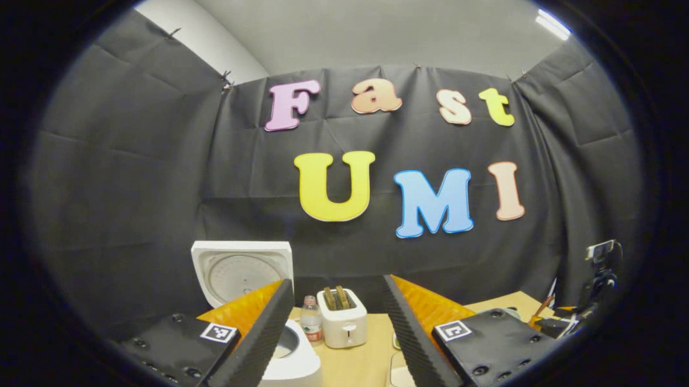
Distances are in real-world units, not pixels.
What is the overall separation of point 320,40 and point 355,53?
456 millimetres

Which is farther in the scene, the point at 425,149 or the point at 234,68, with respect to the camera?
the point at 234,68

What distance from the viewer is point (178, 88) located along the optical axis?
2.121 ft

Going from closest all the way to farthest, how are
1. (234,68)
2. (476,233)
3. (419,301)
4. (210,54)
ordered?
(419,301) → (476,233) → (210,54) → (234,68)

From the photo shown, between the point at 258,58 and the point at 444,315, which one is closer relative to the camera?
the point at 444,315

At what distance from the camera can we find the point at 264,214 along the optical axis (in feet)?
2.897

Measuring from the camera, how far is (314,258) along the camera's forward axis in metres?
0.841

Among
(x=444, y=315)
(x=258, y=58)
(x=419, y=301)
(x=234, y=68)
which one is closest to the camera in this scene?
(x=444, y=315)

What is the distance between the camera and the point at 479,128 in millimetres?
842

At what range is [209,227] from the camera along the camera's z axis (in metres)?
0.883

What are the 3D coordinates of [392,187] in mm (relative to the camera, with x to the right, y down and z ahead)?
(206, -30, 858)

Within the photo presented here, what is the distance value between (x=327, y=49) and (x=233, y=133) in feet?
6.074

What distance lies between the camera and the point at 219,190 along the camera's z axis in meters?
0.910

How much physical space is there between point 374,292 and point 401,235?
31.8 centimetres

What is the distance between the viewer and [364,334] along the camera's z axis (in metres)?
0.487

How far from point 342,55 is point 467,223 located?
2417 millimetres

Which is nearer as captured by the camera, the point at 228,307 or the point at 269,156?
the point at 228,307

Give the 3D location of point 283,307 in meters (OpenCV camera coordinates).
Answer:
(-0.041, 0.089, 0.116)

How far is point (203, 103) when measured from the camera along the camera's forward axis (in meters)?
0.864

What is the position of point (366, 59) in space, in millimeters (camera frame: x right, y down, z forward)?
(287, -1841, 1985)

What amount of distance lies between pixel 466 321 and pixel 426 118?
3.289ft

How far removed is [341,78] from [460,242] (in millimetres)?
1118

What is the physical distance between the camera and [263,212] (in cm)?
88.5
